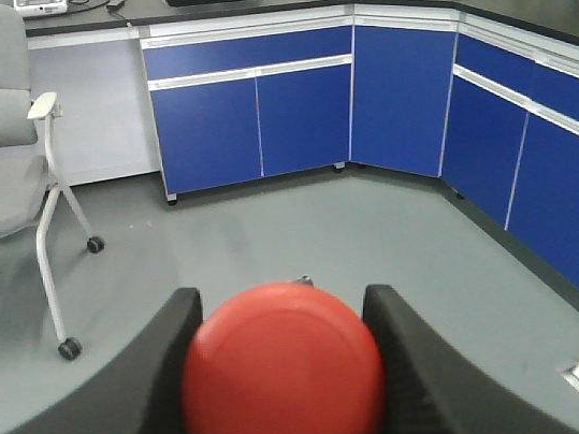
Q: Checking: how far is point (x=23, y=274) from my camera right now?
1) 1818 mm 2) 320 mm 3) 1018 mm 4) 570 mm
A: 1
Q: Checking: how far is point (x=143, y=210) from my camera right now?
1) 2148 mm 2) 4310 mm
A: 1
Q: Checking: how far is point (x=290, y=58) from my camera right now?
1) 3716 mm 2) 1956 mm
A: 2
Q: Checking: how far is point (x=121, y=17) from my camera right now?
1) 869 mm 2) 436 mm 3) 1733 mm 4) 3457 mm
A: 3
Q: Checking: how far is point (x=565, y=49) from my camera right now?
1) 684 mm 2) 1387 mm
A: 2
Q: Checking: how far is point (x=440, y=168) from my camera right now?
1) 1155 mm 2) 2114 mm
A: 2
